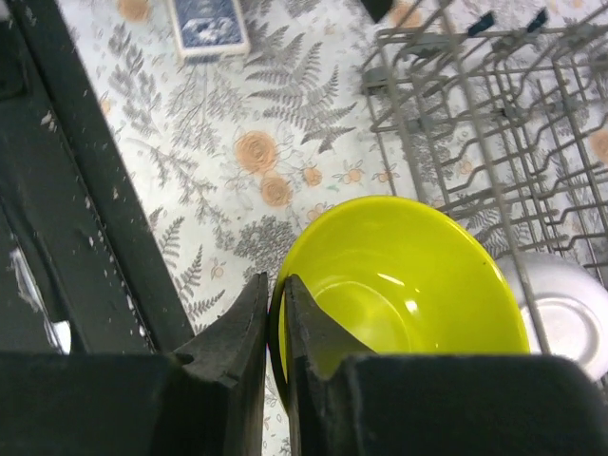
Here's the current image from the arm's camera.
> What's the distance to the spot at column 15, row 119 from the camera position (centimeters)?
32.1 cm
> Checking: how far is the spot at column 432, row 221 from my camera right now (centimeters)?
18.1 cm
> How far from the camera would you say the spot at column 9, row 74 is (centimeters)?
32.1 cm
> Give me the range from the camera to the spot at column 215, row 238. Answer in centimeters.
35.4 cm
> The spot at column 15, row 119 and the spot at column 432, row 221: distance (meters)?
0.335 m
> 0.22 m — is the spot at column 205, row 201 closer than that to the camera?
no
